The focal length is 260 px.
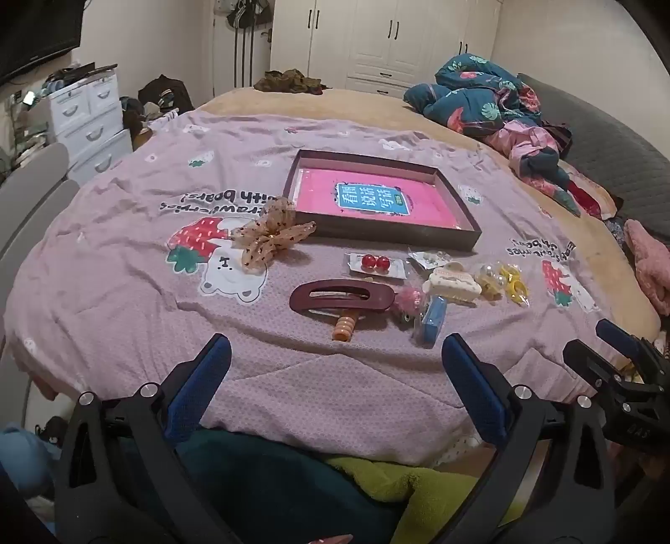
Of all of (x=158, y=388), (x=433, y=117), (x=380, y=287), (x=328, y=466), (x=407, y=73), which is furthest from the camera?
(x=407, y=73)

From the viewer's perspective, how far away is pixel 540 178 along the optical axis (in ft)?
2.373

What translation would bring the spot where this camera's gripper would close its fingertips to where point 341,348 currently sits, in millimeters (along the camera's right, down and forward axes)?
(7, 42, 104)

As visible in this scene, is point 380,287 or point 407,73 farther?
point 407,73

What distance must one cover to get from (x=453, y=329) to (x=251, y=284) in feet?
0.766

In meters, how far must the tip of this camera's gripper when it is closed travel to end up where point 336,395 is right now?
0.111

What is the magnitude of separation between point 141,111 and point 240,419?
201.0 cm

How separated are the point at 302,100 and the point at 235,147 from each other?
2.470ft

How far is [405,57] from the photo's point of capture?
6.393 feet

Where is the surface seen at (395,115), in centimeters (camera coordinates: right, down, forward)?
(29.6, -73.3, 106.9)

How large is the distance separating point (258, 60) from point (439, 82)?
2.428 metres

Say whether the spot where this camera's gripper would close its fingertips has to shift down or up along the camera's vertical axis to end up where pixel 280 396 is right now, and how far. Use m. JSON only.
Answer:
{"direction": "down", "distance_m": 0.078}

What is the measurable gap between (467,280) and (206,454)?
0.340 m

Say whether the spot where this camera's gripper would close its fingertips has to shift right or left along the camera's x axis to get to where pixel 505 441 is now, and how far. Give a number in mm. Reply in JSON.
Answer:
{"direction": "right", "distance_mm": 47}

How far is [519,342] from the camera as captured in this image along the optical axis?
0.820ft

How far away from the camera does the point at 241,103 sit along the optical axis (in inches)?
37.11

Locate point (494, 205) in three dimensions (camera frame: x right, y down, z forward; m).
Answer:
(0.353, -0.136, 0.480)

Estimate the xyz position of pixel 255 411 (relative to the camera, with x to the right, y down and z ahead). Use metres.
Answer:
(-0.067, 0.122, 0.185)

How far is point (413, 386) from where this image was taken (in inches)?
8.69

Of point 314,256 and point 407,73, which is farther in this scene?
point 407,73

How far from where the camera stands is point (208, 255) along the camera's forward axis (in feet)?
0.970

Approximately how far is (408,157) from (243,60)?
10.338 ft

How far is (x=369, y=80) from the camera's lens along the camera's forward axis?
7.106 feet

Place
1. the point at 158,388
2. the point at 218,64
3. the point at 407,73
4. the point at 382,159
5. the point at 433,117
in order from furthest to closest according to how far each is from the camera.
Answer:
1. the point at 218,64
2. the point at 407,73
3. the point at 433,117
4. the point at 382,159
5. the point at 158,388

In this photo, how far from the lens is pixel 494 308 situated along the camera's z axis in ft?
0.969

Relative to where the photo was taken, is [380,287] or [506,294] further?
[506,294]

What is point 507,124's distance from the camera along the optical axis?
86.2cm
